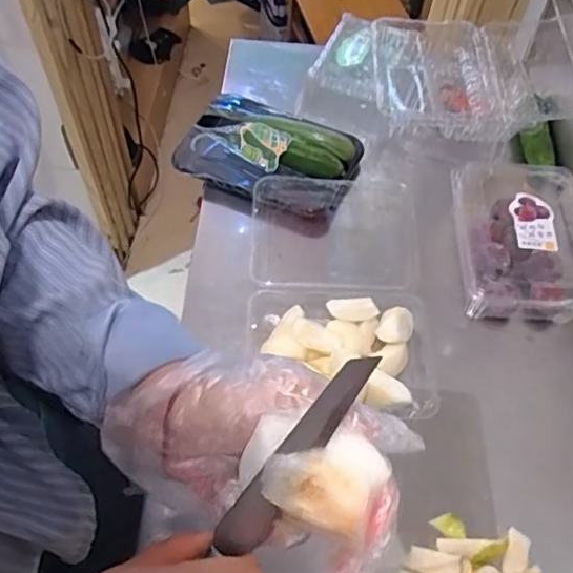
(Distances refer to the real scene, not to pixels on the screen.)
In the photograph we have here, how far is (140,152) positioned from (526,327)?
1.209m

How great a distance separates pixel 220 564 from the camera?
0.872 ft

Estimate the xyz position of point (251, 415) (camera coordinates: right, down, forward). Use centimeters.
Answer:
(-1.6, 6.1, 28.1)

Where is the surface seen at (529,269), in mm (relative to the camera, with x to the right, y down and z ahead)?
(260, -18, 633)

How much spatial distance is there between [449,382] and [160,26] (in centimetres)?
164.4

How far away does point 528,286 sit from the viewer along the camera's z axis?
0.610m

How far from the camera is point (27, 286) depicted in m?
0.336

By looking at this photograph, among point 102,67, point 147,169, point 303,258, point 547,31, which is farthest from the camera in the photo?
point 147,169

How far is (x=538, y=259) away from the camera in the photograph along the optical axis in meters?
0.626

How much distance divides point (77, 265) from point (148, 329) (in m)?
0.064

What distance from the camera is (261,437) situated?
27.5cm

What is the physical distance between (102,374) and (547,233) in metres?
0.450

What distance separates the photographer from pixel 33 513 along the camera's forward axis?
0.360 m

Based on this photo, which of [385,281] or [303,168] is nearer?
[385,281]

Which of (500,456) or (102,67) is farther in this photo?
(102,67)

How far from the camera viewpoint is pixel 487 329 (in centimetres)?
61.5

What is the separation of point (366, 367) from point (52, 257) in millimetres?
196

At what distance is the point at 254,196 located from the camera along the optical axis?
66.4 cm

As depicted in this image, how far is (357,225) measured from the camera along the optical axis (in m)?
0.694

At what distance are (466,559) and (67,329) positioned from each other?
35.9 centimetres

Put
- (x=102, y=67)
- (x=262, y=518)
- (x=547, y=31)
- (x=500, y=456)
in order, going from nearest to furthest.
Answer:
1. (x=262, y=518)
2. (x=500, y=456)
3. (x=547, y=31)
4. (x=102, y=67)

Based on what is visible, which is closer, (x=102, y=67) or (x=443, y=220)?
(x=443, y=220)

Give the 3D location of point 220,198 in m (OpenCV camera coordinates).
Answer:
(-0.077, -0.103, 0.696)
